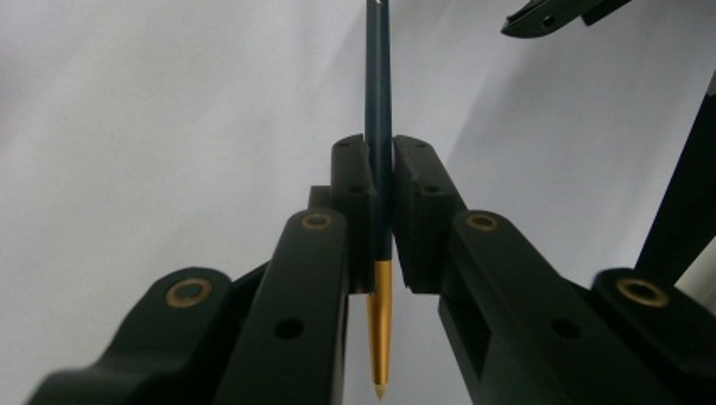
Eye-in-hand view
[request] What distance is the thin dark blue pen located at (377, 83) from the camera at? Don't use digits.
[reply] Eleven centimetres
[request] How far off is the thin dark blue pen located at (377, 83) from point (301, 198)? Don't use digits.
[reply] Six centimetres
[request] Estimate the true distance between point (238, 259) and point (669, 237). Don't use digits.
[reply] Twenty centimetres
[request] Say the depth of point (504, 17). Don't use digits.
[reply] Seventeen centimetres
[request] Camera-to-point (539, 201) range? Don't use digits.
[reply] Seventeen centimetres
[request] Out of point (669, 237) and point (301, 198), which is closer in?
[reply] Point (301, 198)
